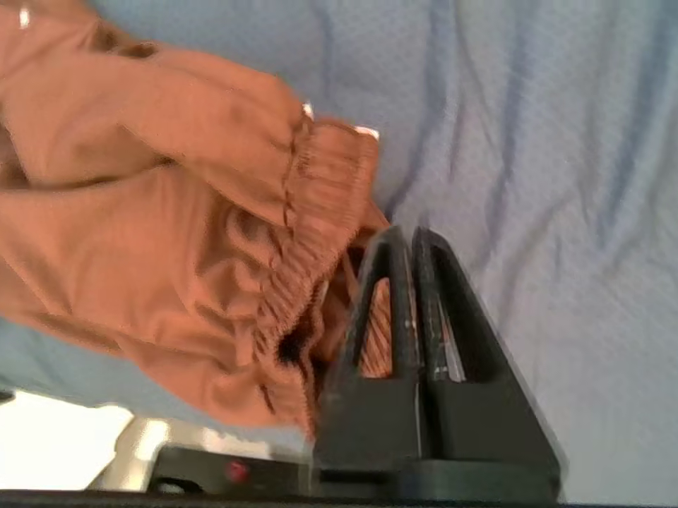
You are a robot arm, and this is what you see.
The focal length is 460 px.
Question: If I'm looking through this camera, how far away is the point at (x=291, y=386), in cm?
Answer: 24.4 centimeters, roughly.

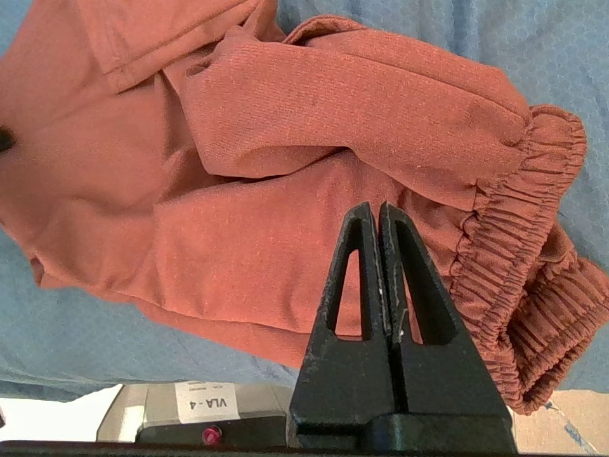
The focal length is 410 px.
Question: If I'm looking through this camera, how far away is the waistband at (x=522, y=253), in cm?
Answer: 19.3 centimeters, roughly.

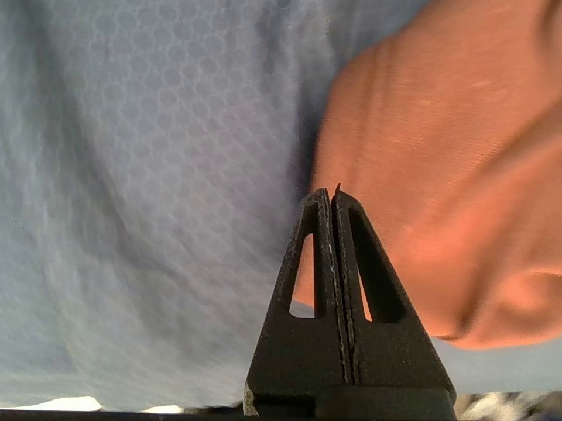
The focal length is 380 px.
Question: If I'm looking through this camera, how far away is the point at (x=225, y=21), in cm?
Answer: 15.5 centimeters, roughly.

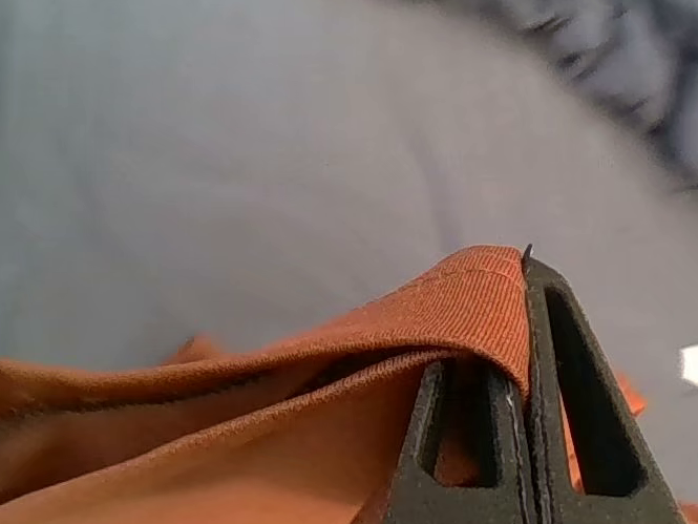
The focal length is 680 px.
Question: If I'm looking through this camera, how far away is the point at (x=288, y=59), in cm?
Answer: 74.4 centimeters, roughly.

